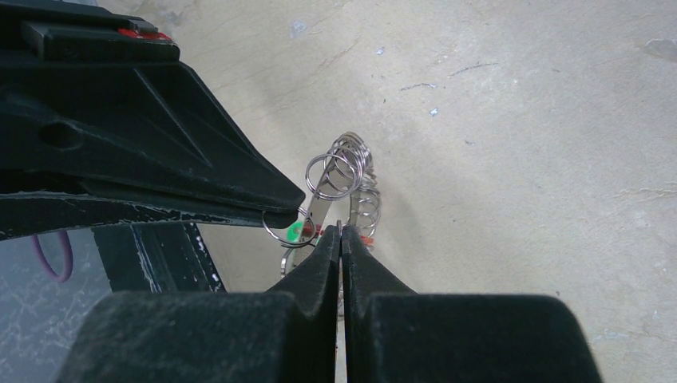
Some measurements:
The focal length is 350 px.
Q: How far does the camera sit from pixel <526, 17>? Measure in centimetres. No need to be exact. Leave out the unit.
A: 25
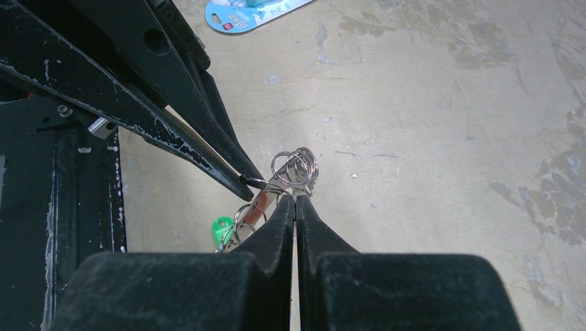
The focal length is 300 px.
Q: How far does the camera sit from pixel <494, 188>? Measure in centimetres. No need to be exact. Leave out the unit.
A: 30
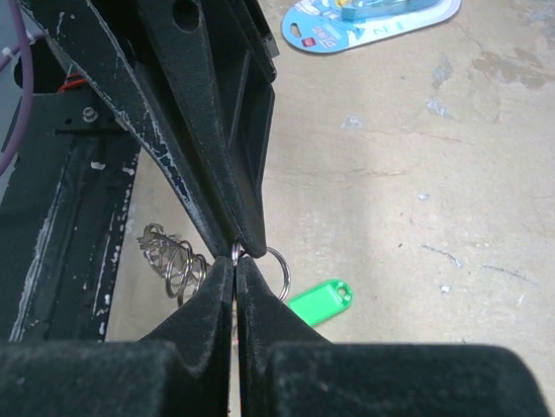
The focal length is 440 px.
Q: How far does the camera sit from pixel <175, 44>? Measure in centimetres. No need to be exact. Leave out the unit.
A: 13
